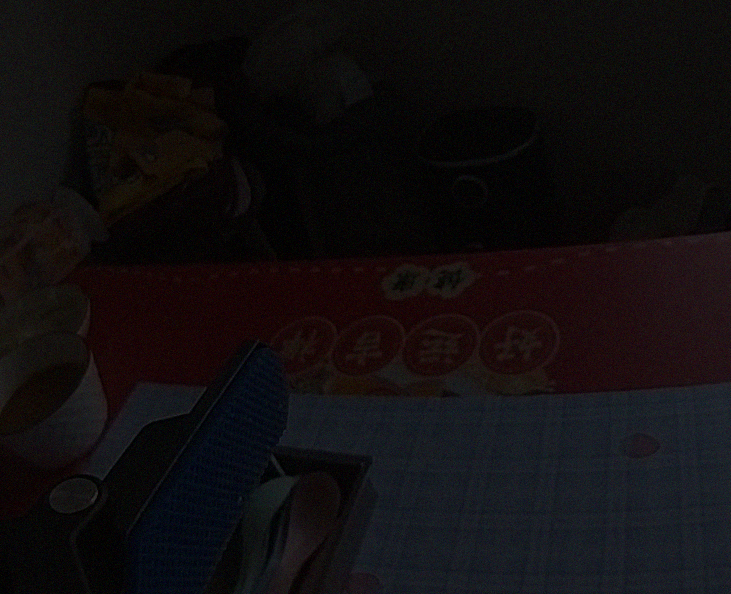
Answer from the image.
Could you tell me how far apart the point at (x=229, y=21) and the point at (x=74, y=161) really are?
approx 0.50 m
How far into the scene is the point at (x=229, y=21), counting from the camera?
Somewhere near 1.42 m.
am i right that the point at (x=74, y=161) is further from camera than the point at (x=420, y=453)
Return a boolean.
true
